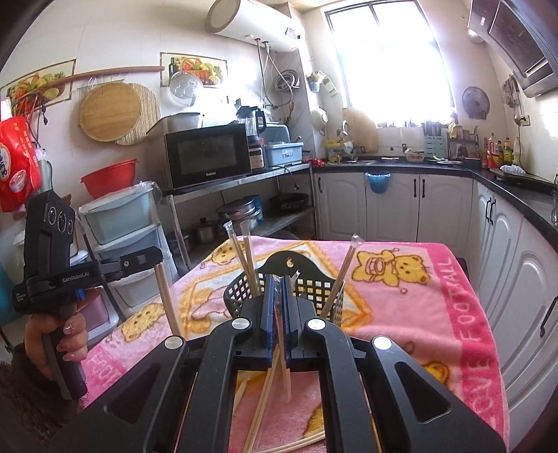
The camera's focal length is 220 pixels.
Prompt: Looking at this photo, what's the depth of the spot at pixel 294,132?
Response: Approximately 1.91 m.

Prompt: Can you measure the spot at pixel 412,130 to the spot at pixel 442,159?
Response: Approximately 0.39 m.

Prompt: Distance of the table located at 400,307 from camera < 0.68 m? Yes or no?
Response: Yes.

Prompt: How far is the spot at pixel 294,132 away from the table located at 400,307?
Response: Approximately 1.90 m.

Prompt: Taking the spot at pixel 205,272 as the closer one, how much farther is the spot at pixel 210,201?
Response: Approximately 0.77 m.

Prompt: How much distance separates the camera from the spot at pixel 412,130?
Response: Approximately 1.50 m.

Prompt: How far away from the viewer does the spot at pixel 335,110 sit?
Response: Approximately 1.87 m.

Prompt: How far away does the spot at pixel 442,159 sit from the point where this was shot?
Response: Approximately 1.32 m.

